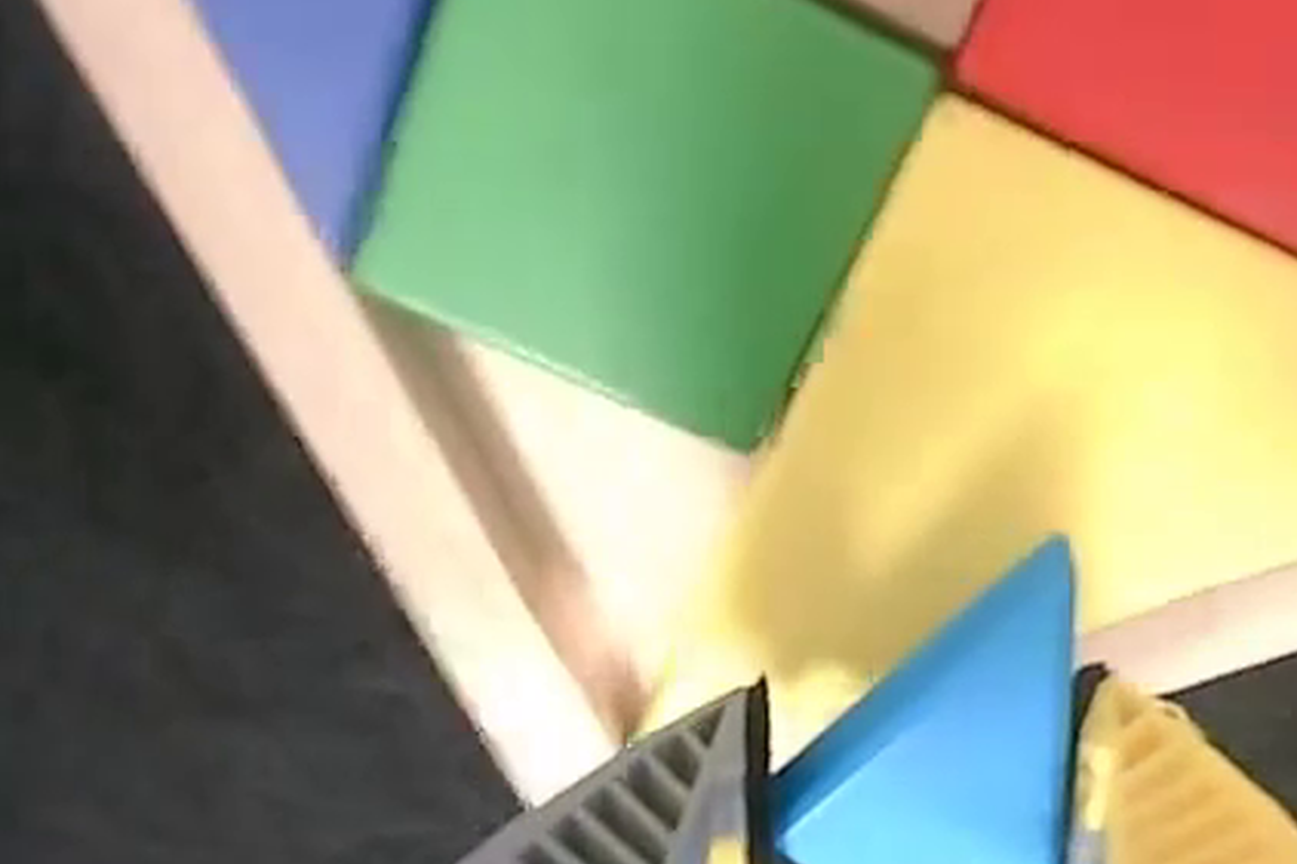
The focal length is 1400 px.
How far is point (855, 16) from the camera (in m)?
0.11
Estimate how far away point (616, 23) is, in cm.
10.5
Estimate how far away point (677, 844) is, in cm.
10.5
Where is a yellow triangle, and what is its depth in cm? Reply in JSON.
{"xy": [1061, 352], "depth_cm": 11.8}
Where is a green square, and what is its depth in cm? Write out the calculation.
Location: (650, 142)
Edges: (422, 57), (852, 248)
Size in pixels = sqrt((852 - 422)^2 + (248 - 57)^2) = 471 px
Actual size: about 3.6 cm
Distance from the camera = focal length * actual size / size in pixels = 1400 * 3.6 / 471 = 10.7 cm
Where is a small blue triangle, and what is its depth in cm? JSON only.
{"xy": [923, 804], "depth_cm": 12.2}
